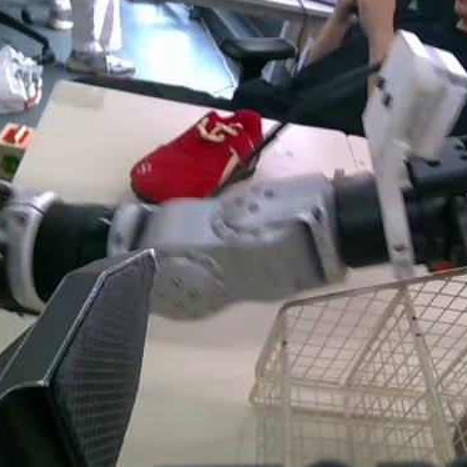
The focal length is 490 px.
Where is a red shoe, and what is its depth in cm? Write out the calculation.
Position in the image: (196, 162)
Opposite edges: (183, 133), (218, 185)
Size in pixels = √((218 - 183)² + (185 - 133)²) = 63 px
Real size ≈ 6.8 cm
Distance from the camera = focal length · real size / size in pixels = 490 · 6.8 / 63 = 52.9 cm
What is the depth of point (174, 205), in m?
0.256
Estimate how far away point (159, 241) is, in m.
0.238
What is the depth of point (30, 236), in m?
0.241
